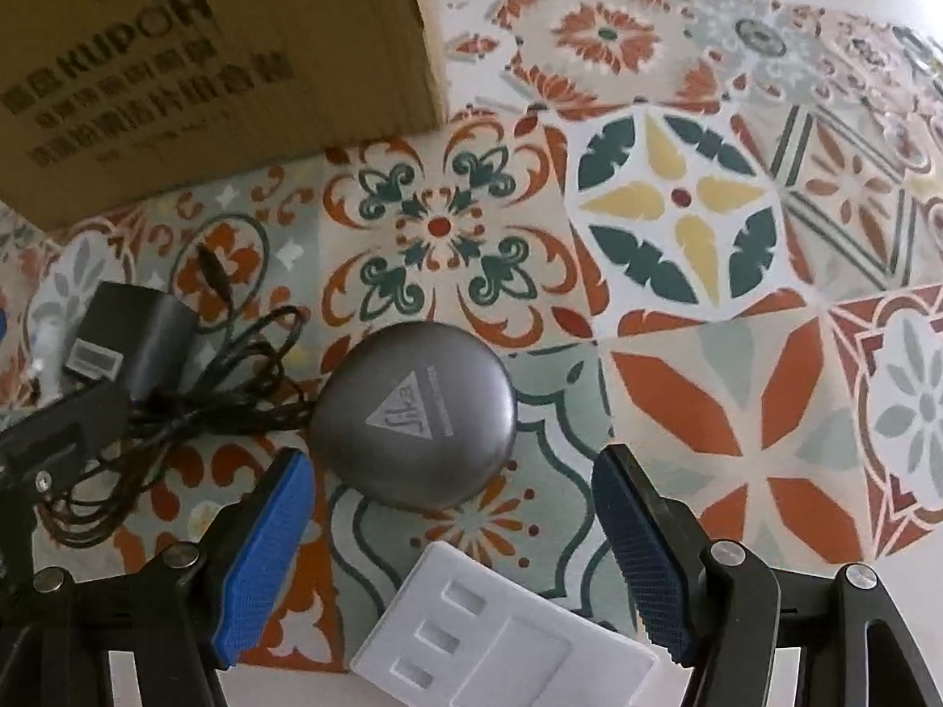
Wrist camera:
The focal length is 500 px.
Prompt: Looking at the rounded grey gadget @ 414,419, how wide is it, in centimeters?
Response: roughly 5.2 cm

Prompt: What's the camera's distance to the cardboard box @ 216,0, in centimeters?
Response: roughly 11.4 cm

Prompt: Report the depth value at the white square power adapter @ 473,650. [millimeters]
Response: roughly 115 mm

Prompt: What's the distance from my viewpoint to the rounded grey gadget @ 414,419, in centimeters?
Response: roughly 12.8 cm

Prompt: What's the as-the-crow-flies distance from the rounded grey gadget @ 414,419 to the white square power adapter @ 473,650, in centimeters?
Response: roughly 6.7 cm

